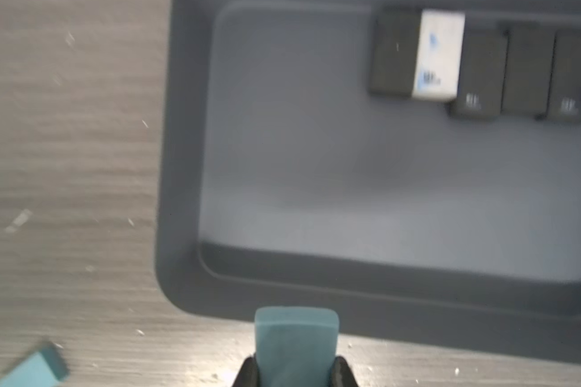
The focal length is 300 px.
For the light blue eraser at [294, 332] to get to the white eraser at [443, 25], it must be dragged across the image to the right.
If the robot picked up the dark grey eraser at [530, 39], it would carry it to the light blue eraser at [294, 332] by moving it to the left in the frame.
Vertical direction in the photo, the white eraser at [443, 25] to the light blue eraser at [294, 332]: down.
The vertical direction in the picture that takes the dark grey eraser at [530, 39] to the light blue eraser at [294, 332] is down.
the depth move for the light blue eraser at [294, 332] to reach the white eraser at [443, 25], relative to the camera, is farther
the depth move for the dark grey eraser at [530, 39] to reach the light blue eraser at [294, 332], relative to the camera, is closer
